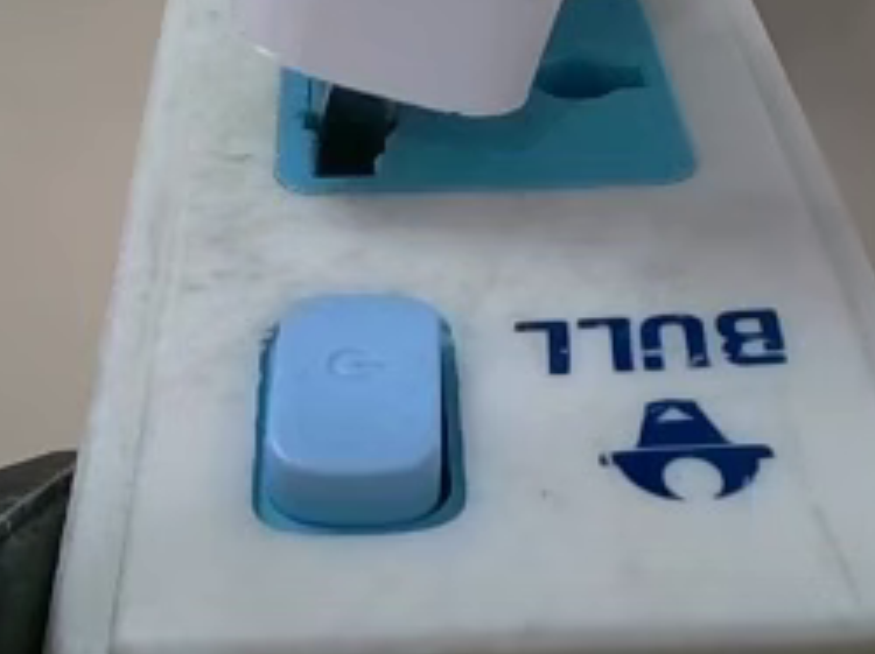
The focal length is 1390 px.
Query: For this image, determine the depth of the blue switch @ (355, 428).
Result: approx. 7.8 centimeters
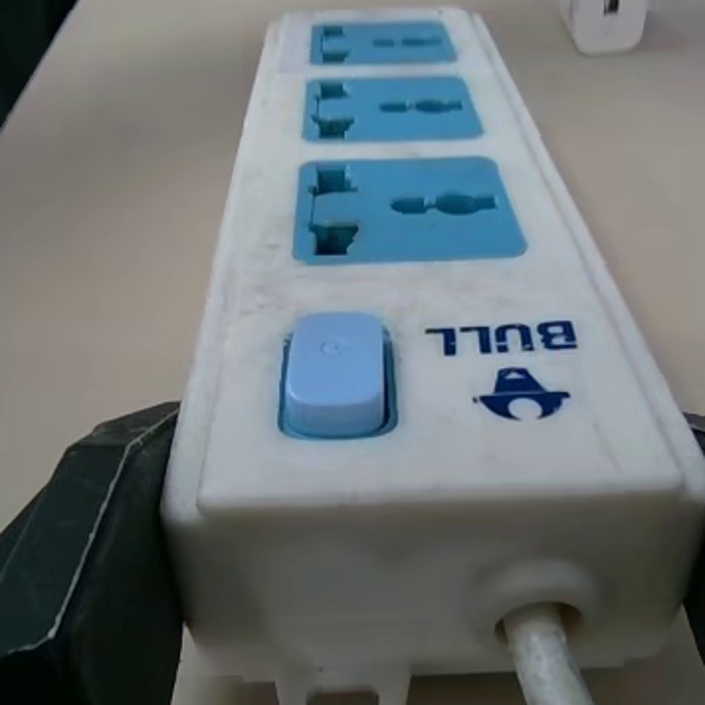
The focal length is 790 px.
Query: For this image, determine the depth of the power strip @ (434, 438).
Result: approx. 7.9 centimeters
